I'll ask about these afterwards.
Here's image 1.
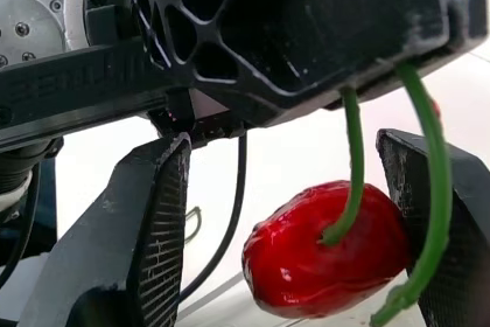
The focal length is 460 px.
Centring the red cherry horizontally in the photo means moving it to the left.
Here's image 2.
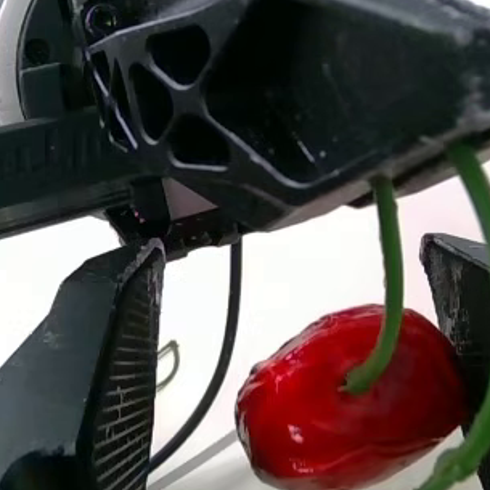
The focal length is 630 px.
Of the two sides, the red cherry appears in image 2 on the right.
